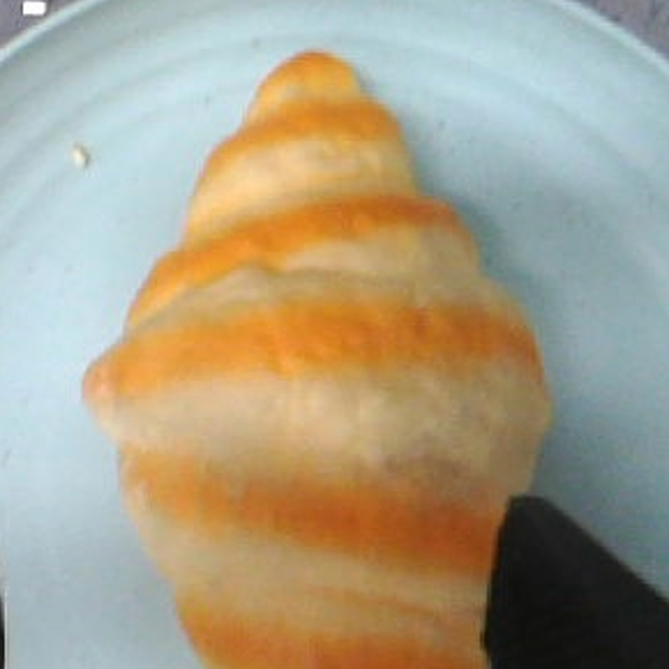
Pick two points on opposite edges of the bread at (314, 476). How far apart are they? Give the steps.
Real size ≈ 7.7 cm
Opposite edges: (147, 547), (542, 381)
Size in pixels = sqrt((542 - 147)^2 + (547 - 381)^2) = 428 px
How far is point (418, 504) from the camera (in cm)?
18.6
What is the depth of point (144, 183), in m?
0.237
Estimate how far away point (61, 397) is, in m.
0.225
